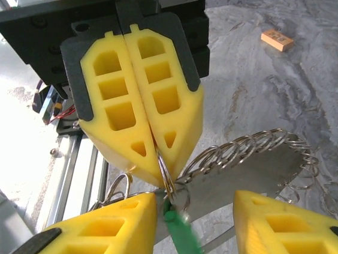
how much distance between gripper fingers and the green key located at <181, 237>
Give it in cm.
2.1 centimeters
